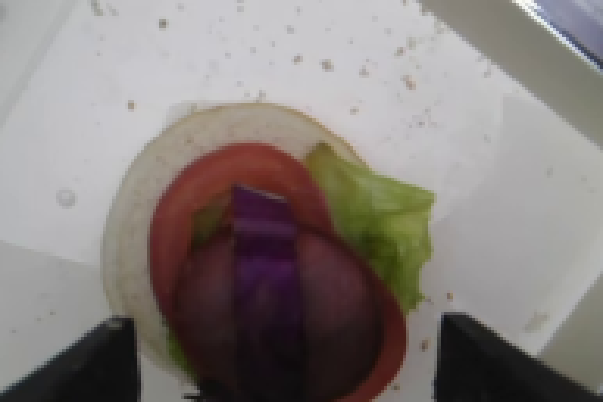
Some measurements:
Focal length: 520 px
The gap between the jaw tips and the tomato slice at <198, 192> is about 5 cm.
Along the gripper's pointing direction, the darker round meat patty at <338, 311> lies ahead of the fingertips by 2 cm.
